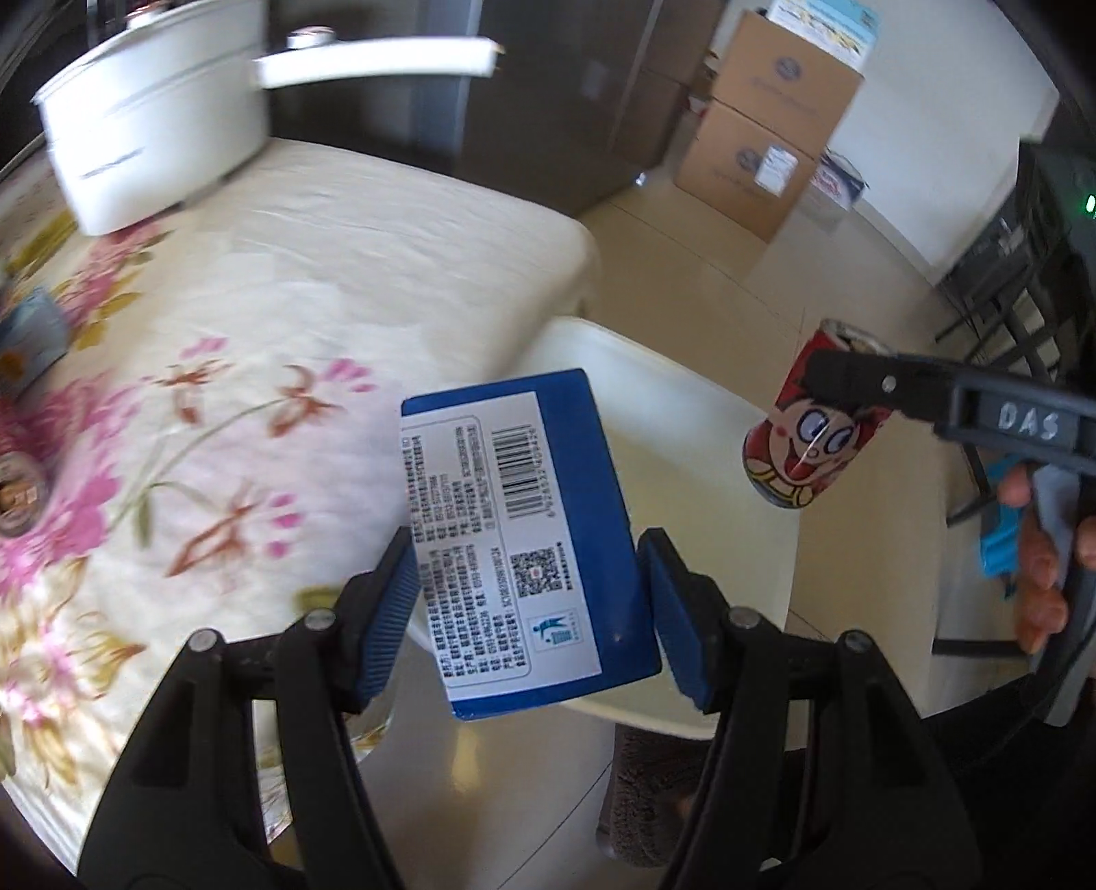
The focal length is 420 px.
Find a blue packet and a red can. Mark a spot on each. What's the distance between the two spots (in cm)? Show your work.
Blue packet: pixel (538, 604), depth ~ 9.9 cm
Red can: pixel (793, 455), depth ~ 15.5 cm
Gap across the image ~ 11.6 cm
Depth gap = 15.5 - 9.9 = 5.6 cm
Straight-line distance = sqrt(gap across the image**2 + depth gap**2) = sqrt(11.6**2 + 5.6**2) = 12.9 cm
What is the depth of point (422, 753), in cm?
33.1
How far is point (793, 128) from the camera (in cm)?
68.3
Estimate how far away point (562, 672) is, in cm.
9.3
